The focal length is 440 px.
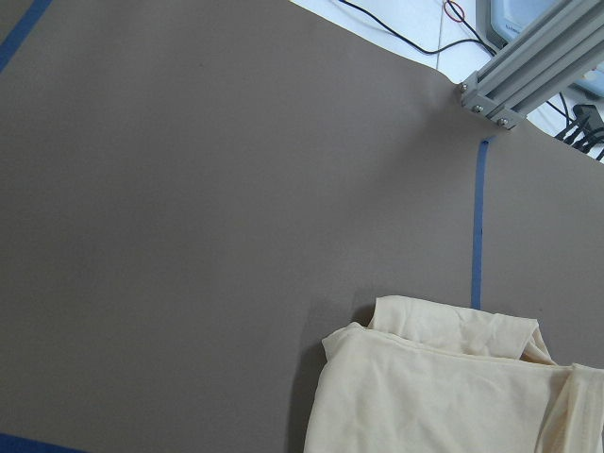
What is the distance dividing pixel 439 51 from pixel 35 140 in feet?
1.842

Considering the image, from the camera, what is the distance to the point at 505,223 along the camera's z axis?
42.0 centimetres

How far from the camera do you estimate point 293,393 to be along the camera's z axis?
0.287 metres

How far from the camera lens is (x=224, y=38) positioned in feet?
1.218

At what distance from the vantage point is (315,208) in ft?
1.134

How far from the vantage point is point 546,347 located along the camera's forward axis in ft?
1.259

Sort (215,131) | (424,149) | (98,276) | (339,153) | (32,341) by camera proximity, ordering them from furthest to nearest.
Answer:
(424,149) > (339,153) > (215,131) > (98,276) > (32,341)

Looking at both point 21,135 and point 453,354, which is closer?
point 21,135

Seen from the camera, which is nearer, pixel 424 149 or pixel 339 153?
pixel 339 153

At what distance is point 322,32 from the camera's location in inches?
16.47

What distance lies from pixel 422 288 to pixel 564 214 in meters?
0.213

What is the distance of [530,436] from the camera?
33.9 cm

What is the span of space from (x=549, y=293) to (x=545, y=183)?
0.406 ft

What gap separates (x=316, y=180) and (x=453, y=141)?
0.541 ft

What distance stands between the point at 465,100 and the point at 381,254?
0.677 ft

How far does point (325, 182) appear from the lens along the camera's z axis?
0.358 m

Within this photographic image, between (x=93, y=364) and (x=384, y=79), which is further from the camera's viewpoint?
(x=384, y=79)

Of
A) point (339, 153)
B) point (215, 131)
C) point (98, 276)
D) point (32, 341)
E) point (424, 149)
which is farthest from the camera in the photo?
point (424, 149)

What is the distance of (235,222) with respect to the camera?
1.035 feet

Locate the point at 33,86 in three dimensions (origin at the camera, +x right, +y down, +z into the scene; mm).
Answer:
(-181, -96, 295)

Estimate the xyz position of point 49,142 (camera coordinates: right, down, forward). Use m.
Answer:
(-0.165, -0.056, 0.285)

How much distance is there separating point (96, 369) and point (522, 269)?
360 millimetres

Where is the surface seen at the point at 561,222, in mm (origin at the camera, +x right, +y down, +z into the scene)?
(267, -7, 452)
